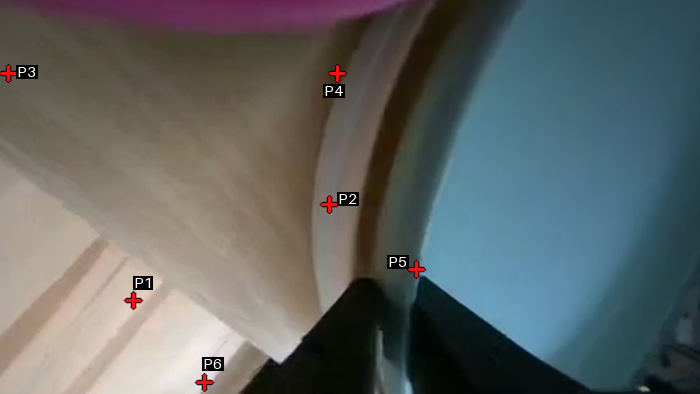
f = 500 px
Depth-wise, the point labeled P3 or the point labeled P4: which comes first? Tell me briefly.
The point labeled P3 is closer to the camera.
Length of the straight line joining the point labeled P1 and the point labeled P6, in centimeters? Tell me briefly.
Looks like 7.6 centimetres.
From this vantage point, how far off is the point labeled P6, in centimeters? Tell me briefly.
Somewhere near 30.2 centimetres.
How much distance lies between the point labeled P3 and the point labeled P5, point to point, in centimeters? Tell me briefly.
roughly 8.0 centimetres
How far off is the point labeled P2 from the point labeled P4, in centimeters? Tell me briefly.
Straight line: 3.2 centimetres.
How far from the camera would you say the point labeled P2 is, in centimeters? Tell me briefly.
I'd say 12.4 centimetres.
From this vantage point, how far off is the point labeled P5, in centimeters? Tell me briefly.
The point labeled P5 sits about 9.6 centimetres away.
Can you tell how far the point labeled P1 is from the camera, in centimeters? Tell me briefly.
Approximately 26.2 centimetres.
